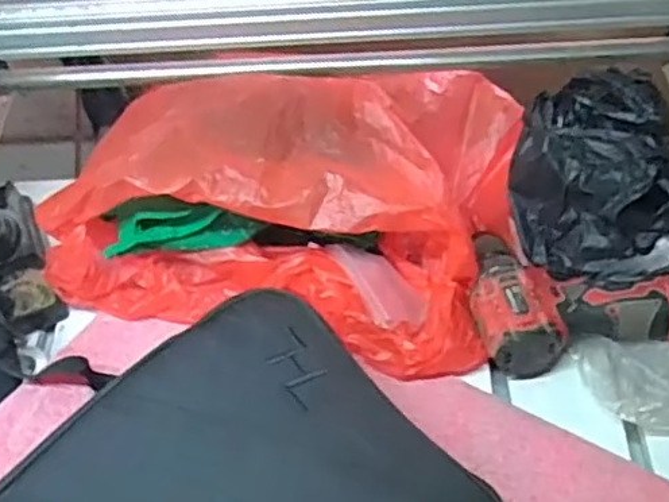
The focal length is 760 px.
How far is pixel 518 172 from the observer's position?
66.3 centimetres

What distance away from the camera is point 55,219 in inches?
24.36

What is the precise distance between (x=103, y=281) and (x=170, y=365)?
0.185 m

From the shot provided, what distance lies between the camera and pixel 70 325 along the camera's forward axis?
721 mm

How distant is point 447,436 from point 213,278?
0.249 m

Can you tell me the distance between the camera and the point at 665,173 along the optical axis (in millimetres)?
596

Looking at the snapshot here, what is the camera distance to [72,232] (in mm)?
623

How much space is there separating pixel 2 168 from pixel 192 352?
2.172 feet

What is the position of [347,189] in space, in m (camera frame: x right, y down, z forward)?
(0.010, -0.049, 0.599)

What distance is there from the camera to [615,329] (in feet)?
2.021

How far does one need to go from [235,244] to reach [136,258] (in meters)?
0.090

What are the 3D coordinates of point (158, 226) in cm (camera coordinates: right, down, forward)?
(-15.0, -2.1, 64.7)

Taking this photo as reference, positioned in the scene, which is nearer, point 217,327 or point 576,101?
point 217,327

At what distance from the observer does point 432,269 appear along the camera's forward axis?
67.6 centimetres

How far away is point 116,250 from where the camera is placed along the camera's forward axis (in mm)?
646

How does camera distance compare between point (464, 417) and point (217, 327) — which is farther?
point (464, 417)

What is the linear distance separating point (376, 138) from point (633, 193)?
211 mm

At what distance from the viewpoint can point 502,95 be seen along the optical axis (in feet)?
2.423

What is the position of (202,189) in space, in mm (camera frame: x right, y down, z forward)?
(-102, -48, 587)

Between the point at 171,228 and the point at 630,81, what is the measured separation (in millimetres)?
407

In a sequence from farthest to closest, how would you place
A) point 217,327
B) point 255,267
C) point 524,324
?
point 255,267
point 524,324
point 217,327

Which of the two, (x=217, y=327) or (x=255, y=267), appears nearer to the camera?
(x=217, y=327)

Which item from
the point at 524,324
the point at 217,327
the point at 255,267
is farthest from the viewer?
the point at 255,267
